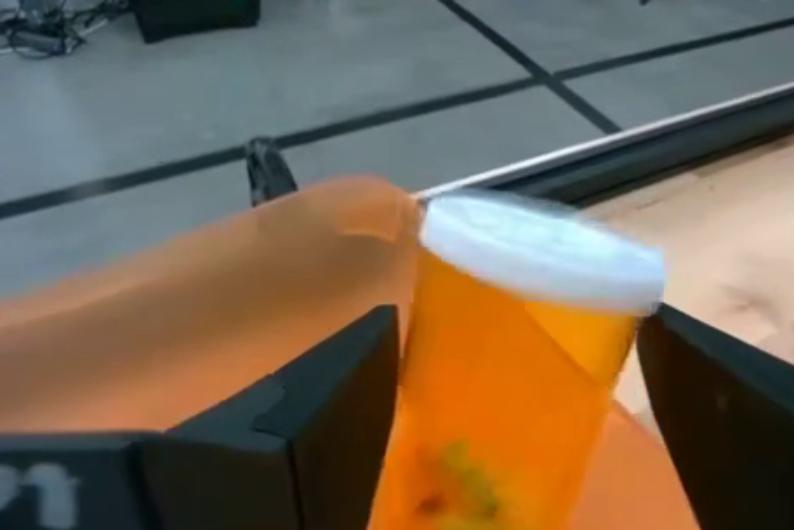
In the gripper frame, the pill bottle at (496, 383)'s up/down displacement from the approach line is 4 millimetres down.
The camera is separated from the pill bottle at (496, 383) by 100 millimetres.
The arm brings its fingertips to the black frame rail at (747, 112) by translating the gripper 148 millimetres to the right, 10 millimetres up and 231 millimetres forward.
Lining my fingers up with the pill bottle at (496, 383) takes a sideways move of 6 millimetres to the left.
